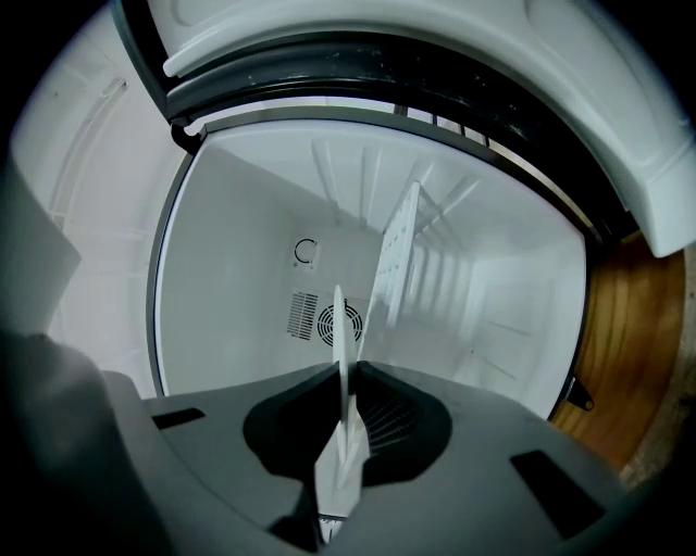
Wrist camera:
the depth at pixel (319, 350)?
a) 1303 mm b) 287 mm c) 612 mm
b)

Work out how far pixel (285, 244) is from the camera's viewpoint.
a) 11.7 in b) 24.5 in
a)

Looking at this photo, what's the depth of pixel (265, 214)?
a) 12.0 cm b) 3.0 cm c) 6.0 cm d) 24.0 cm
d)

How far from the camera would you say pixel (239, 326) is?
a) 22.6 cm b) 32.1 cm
a)

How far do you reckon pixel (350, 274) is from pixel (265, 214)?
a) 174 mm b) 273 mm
a)

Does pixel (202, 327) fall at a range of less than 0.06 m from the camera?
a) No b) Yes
a)

